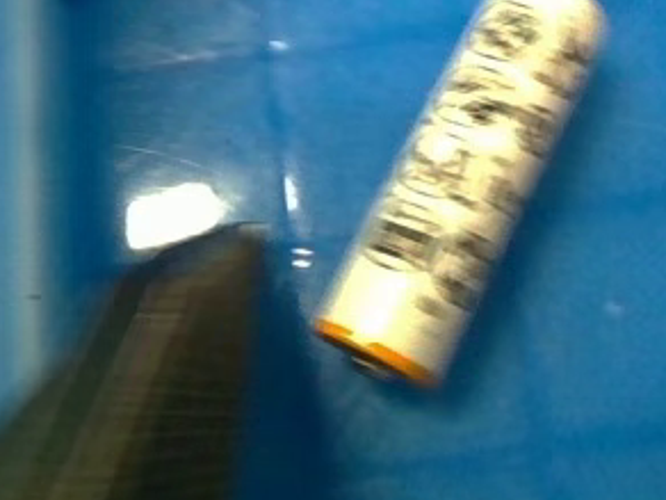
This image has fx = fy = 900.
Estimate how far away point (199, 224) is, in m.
0.10
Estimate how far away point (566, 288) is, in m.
0.10
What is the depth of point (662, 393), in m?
0.10
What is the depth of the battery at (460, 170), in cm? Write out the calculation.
True size ≈ 1.5 cm
Edges: (406, 143), (524, 202)
Size in pixels = √((524 − 406)² + (202 − 143)²) = 132 px
Depth = focal length × true size / size in pixels = 900 × 1.5 / 132 = 10.2 cm
